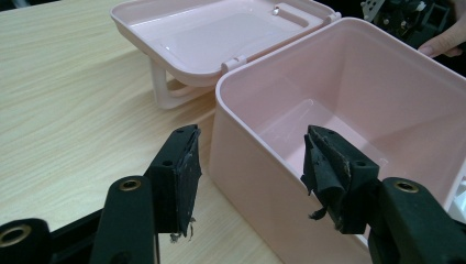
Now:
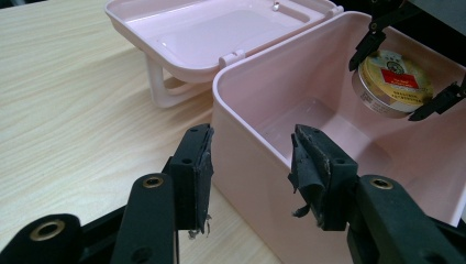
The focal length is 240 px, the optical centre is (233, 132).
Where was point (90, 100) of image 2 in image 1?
[95, 101]
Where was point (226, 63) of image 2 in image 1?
[228, 68]
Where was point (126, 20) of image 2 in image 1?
[130, 23]
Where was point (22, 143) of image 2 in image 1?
[29, 143]
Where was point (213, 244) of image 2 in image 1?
[214, 241]
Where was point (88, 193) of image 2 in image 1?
[93, 191]
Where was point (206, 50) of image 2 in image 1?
[208, 53]
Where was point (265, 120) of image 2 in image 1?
[265, 121]
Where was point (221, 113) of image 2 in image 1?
[222, 115]
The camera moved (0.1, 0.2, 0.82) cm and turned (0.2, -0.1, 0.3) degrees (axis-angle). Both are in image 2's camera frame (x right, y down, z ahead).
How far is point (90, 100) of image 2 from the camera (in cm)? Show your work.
In image 1: (95, 101)
Lens distortion: small
Corrected for the turn = (95, 101) rotated by (-0.2, 0.1, -0.3) degrees = (95, 103)
Parallax in x = 95 - 90 = 5 px, too small to triangulate
Depth by eye ≈ 28.8 cm
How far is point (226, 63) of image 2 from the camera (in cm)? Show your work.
In image 1: (228, 68)
Lens distortion: small
Corrected for the turn = (228, 68) rotated by (-0.2, 0.1, -0.3) degrees = (228, 69)
Parallax in y = 69 - 63 = 6 px, too small to triangulate
Depth by eye ≈ 17.2 cm
